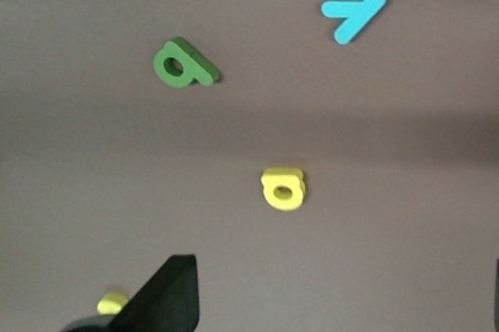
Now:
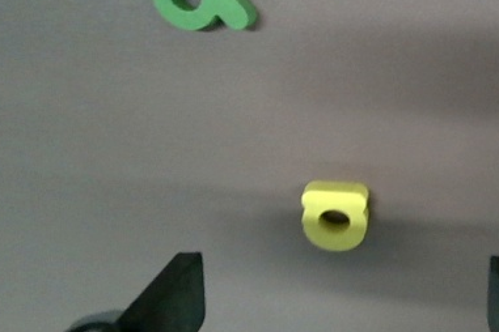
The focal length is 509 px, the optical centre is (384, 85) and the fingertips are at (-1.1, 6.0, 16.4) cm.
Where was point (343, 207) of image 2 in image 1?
[287, 183]
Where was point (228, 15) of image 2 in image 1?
[201, 77]
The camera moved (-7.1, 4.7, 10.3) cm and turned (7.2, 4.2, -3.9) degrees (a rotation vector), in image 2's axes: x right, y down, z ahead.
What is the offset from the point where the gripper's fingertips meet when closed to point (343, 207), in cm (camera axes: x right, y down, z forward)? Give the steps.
In image 1: (287, 183)
Lens distortion: small
With the camera's turn undone = (287, 183) rotated by (-7.2, -4.2, 3.9) degrees = (235, 245)
Shift in x = 235 - 343 = -108 px
Pixels from centre = 235 - 384 = -149 px
Depth = (focal length * move right - pixels from centre * move ahead) / shift = (509 * (-7.1) - (-149) * 10.3) / (-108) = (-3613.9 - (-1534.7)) / (-108) = -2079.2 / (-108) = 19.3 cm
Right of the camera = (x - centre x) * depth / focal length = (343 - 384) * 19.3 / 509 = -1.6 cm
Down from the camera = (y - centre y) * depth / focal length = (207 - 85) * 19.3 / 509 = 4.6 cm
Offset = (right, down, depth) - fingertips = (-1.6, 4.6, 19.3) - (-1.1, 6.0, 16.4) = (-0.5, -1.4, 2.9) cm
Between the fingers? no
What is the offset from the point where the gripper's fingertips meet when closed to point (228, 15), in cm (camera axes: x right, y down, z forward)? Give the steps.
In image 1: (201, 77)
Lens distortion: small
With the camera's turn undone = (201, 77) rotated by (-7.2, -4.2, 3.9) degrees = (155, 128)
Shift in y = 128 - 15 = 113 px
Pixels from centre = 128 - 85 = 43 px
Depth = (focal length * move down - pixels from centre * move ahead) / shift = (509 * 4.7 - 43 * 10.3) / 113 = (2392.3 - 442.9) / 113 = 1949.4 / 113 = 17.3 cm
Right of the camera = (x - centre x) * depth / focal length = (228 - 384) * 17.3 / 509 = -5.3 cm
Down from the camera = (y - centre y) * depth / focal length = (15 - 85) * 17.3 / 509 = -2.4 cm
Offset = (right, down, depth) - fingertips = (-5.3, -2.4, 17.3) - (-1.1, 6.0, 16.4) = (-4.2, -8.4, 0.9) cm
Between the fingers? no
